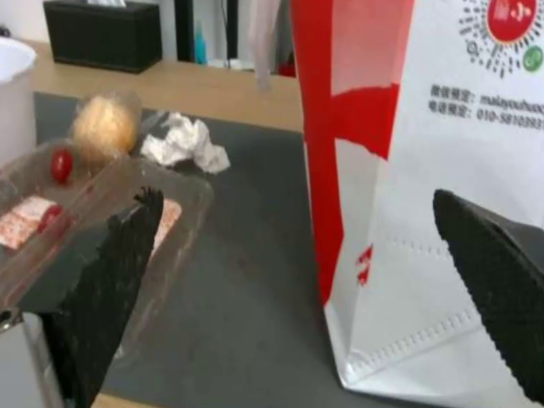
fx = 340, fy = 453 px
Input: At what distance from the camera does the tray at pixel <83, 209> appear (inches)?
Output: About 13.6 in from the camera.
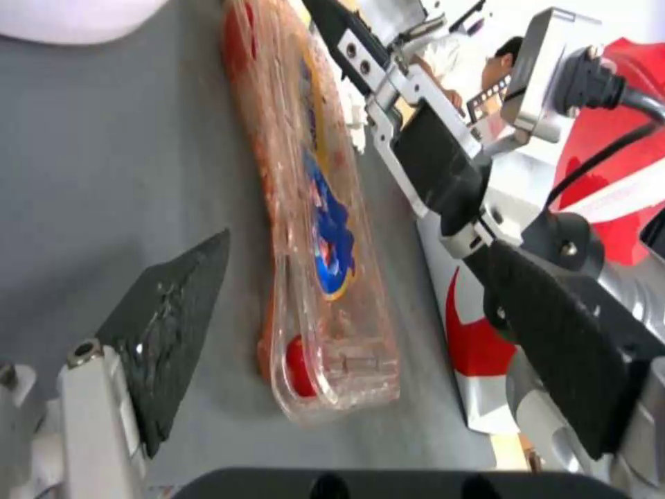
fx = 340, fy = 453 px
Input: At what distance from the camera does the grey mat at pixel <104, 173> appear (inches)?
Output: About 4.8 in from the camera.
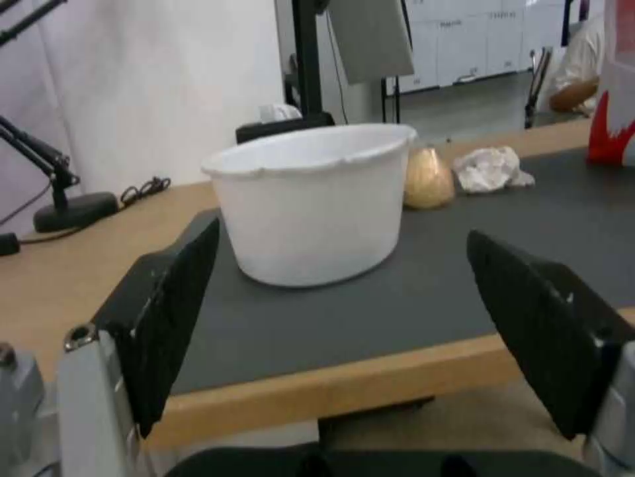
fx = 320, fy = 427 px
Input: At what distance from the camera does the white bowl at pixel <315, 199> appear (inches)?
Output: About 10.4 in from the camera.
